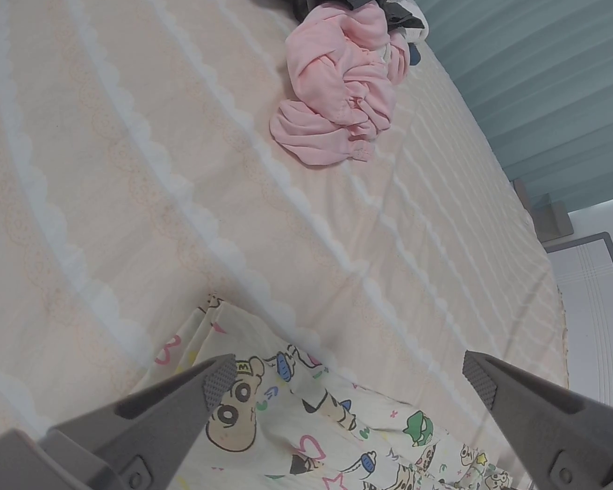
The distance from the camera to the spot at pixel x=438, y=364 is 0.252 m.
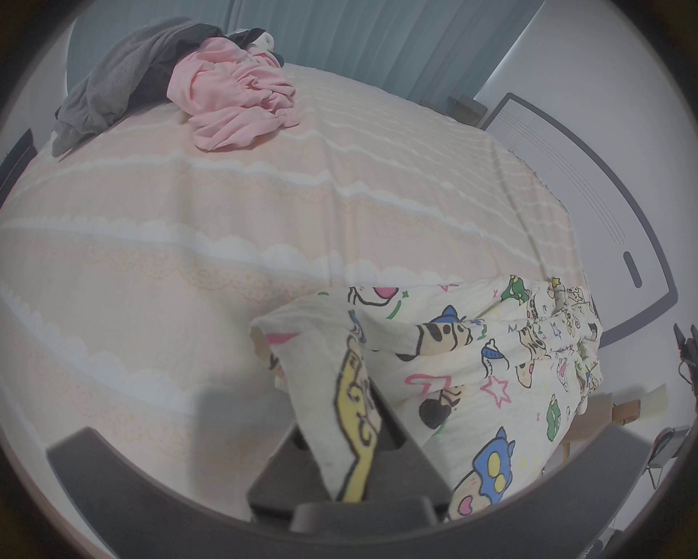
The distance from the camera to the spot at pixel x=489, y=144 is 0.554 m.
